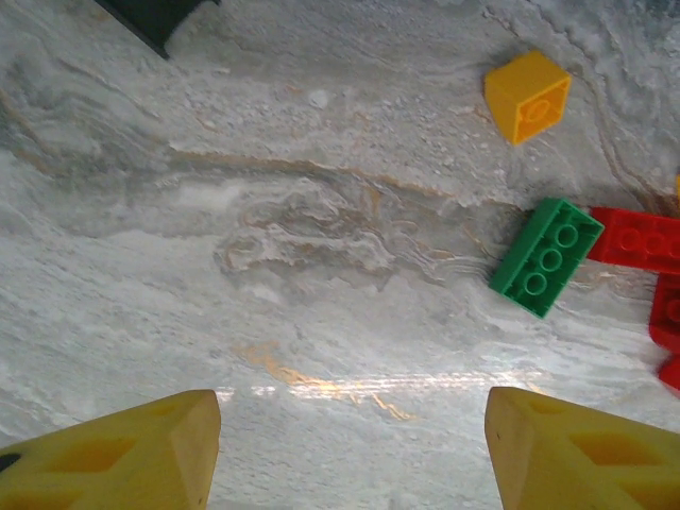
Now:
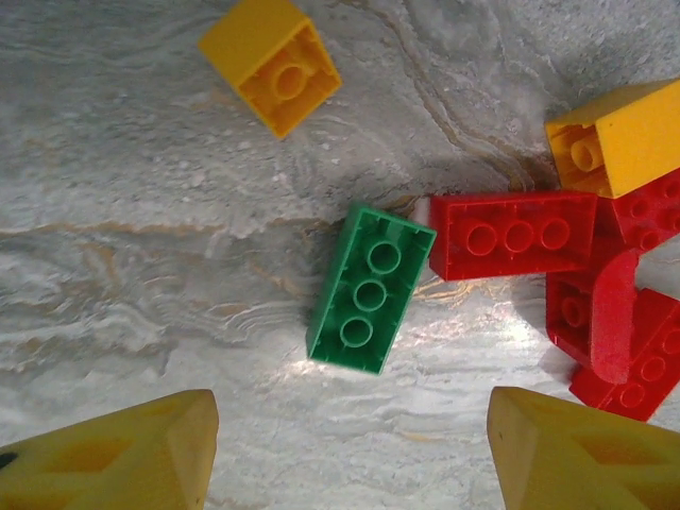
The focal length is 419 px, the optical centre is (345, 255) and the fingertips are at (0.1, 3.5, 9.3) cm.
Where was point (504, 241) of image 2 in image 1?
[644, 244]
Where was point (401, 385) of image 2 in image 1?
[537, 343]
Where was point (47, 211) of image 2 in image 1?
[350, 159]
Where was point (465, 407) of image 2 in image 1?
[576, 374]
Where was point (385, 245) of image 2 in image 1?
[568, 228]
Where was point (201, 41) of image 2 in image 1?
[487, 76]
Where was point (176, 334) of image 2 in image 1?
[400, 264]
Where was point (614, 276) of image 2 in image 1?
out of view
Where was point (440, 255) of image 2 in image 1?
[600, 244]
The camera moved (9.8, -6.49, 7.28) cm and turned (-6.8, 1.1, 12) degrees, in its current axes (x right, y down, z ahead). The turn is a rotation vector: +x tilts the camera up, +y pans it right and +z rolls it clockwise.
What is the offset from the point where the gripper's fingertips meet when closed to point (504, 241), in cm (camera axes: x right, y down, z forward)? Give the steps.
Same point in image 1: (644, 244)
Lens distortion: small
Corrected for the turn = (644, 244) rotated by (6.8, -1.1, -12) degrees = (624, 133)
Disparity in x = 624 - 504 = 120 px
Pixels from centre = 624 - 345 = 279 px
Depth = (focal length * move right - pixels from centre * move ahead) / disparity = (419 * 9.8 - 279 * 7.28) / 120 = (4106.2 - 2031.12) / 120 = 2075.08 / 120 = 17.3 cm
Right of the camera = (x - centre x) * depth / focal length = (504 - 345) * 17.3 / 419 = 6.6 cm
Down from the camera = (y - centre y) * depth / focal length = (241 - 255) * 17.3 / 419 = -0.6 cm
From the fingertips = (right, down, depth) - fingertips = (6.6, -0.6, 17.3) - (0.1, 3.5, 9.3) = (6.5, -4.1, 8.0) cm
Would the fingertips close on that exact spot? no
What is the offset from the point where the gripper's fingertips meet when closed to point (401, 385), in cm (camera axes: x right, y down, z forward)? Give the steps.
Same point in image 1: (537, 343)
Lens distortion: small
Corrected for the turn = (537, 343) rotated by (6.8, -1.1, -12) degrees = (534, 252)
Disparity in x = 534 - 401 = 133 px
Pixels from centre = 534 - 345 = 189 px
Depth = (focal length * move right - pixels from centre * move ahead) / disparity = (419 * 9.8 - 189 * 7.28) / 133 = (4106.2 - 1375.92) / 133 = 2730.28 / 133 = 20.5 cm
Right of the camera = (x - centre x) * depth / focal length = (401 - 345) * 20.5 / 419 = 2.7 cm
Down from the camera = (y - centre y) * depth / focal length = (385 - 255) * 20.5 / 419 = 6.4 cm
From the fingertips = (right, down, depth) - fingertips = (2.7, 6.4, 20.5) - (0.1, 3.5, 9.3) = (2.6, 2.9, 11.2) cm
Would the fingertips close on that exact spot? no
